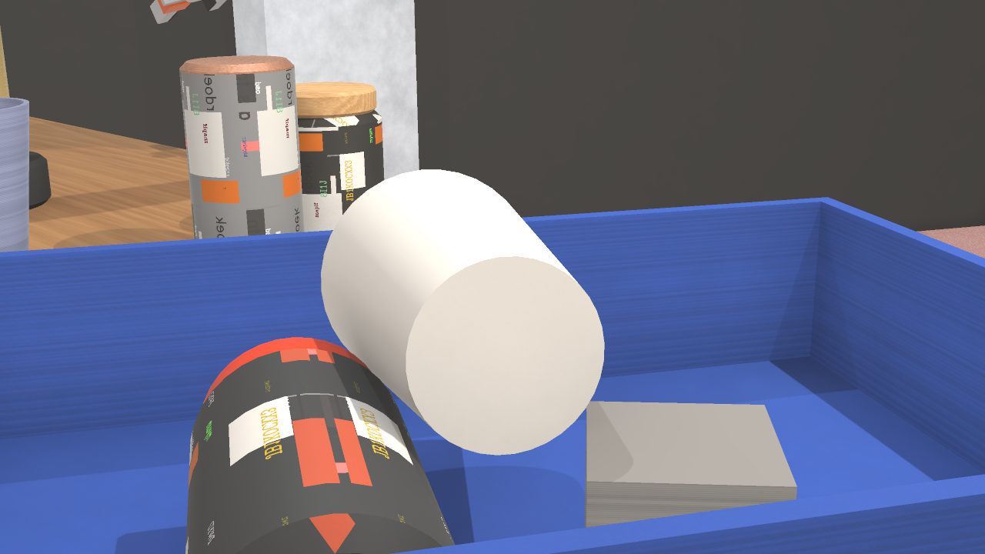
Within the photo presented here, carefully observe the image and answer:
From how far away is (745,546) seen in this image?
212 mm

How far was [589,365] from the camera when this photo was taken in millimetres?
299

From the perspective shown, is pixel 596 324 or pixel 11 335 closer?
pixel 596 324

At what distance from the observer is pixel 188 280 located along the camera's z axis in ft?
1.398

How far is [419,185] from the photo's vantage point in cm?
36.7

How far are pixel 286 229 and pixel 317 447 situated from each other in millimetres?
408

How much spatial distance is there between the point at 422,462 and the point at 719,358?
0.158 metres

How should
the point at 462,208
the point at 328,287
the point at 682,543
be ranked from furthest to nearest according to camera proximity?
1. the point at 328,287
2. the point at 462,208
3. the point at 682,543

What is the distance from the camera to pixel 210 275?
428 mm

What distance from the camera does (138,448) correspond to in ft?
1.364

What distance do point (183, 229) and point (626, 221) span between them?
0.402 m

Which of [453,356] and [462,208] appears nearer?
[453,356]

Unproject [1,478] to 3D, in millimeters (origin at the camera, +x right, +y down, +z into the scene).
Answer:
(-174, 72, 393)

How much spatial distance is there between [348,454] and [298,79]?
5.623 ft

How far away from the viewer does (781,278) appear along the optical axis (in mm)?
488

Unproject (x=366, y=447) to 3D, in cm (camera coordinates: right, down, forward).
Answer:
(-3.1, 4.2, 27.0)

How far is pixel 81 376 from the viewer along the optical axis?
1.399 ft
